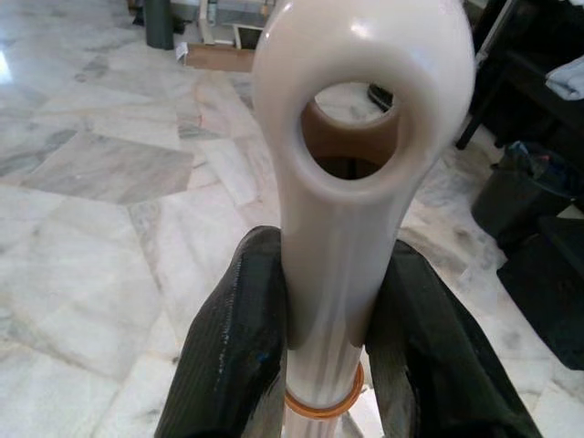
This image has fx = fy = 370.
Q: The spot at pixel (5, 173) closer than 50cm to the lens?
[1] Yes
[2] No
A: [2] No
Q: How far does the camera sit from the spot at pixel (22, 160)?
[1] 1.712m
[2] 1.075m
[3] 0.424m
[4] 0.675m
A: [2] 1.075m
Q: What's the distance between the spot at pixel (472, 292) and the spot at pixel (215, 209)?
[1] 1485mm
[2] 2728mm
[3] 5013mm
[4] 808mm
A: [4] 808mm
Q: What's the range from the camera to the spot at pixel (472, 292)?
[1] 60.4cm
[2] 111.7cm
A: [2] 111.7cm
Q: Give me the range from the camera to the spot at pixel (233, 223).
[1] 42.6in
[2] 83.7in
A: [1] 42.6in
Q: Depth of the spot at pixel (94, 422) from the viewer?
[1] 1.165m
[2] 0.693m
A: [2] 0.693m
